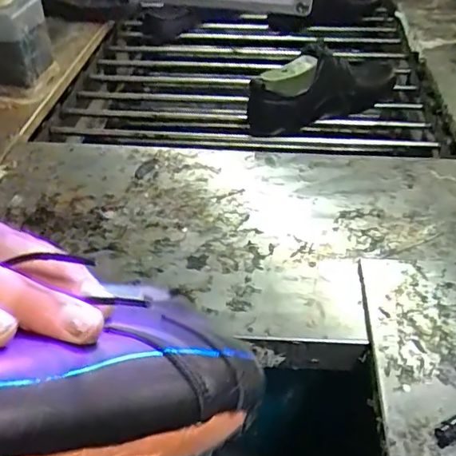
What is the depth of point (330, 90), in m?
0.758
